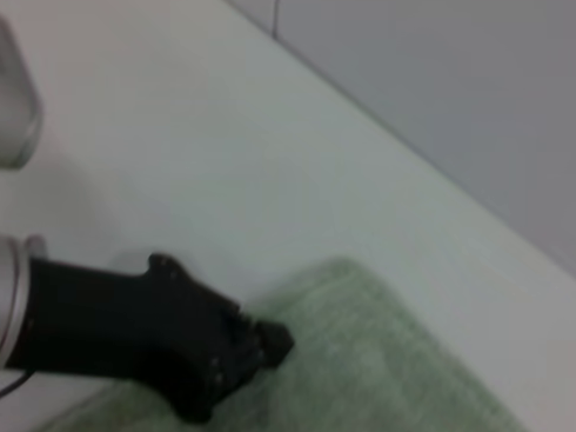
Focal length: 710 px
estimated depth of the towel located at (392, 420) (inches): 14.0
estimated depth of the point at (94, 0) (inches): 24.0
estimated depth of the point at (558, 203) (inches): 17.0
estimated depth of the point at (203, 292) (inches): 13.7
